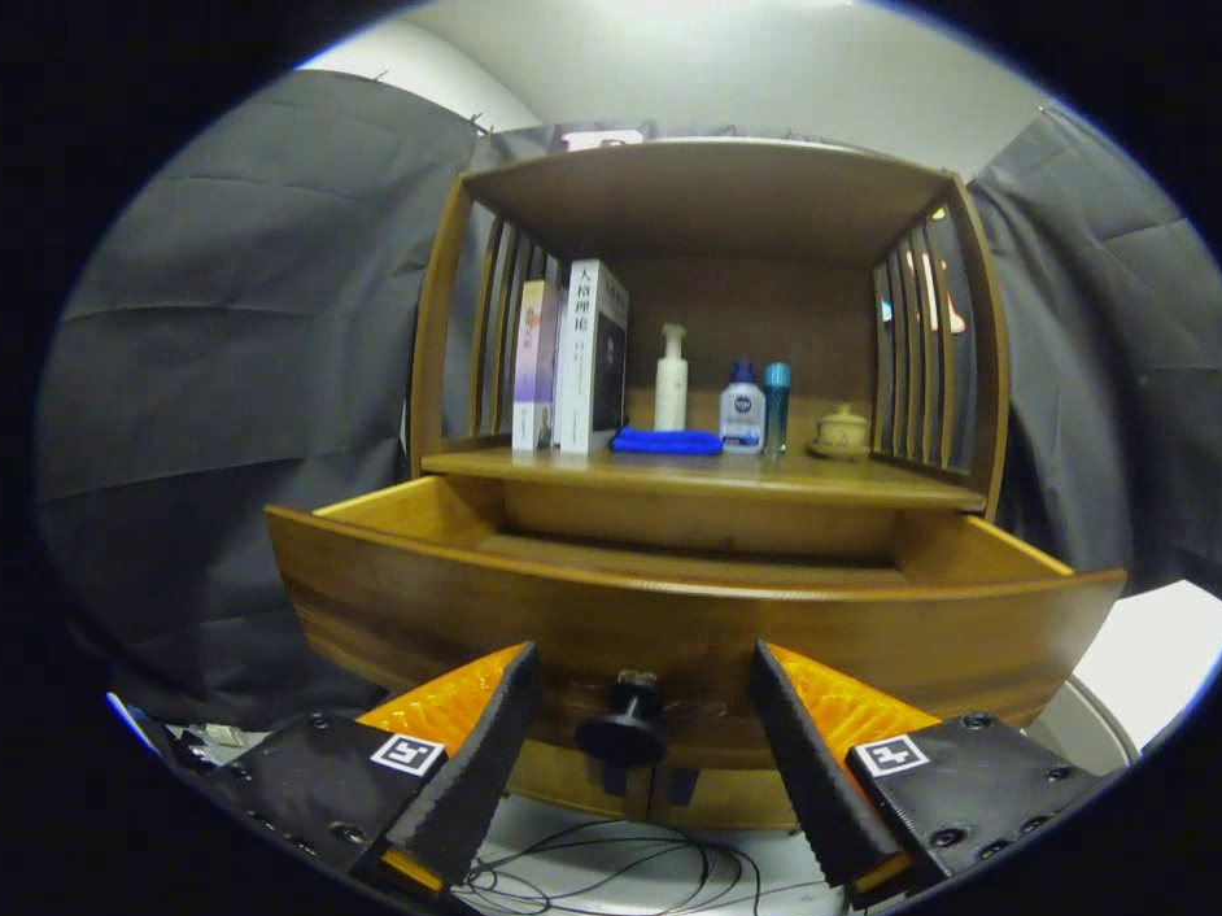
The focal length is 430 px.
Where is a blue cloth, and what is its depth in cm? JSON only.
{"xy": [637, 443], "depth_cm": 51.3}
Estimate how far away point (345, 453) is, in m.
0.738
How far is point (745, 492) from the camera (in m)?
0.325
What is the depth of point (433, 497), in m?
0.368
